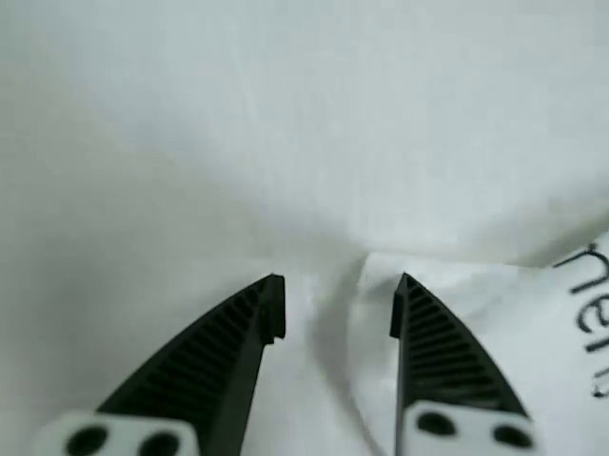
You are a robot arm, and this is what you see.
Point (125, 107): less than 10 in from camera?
Yes
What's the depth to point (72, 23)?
5.3 in
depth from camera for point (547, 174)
5.4 in
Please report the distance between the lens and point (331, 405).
6.5 in
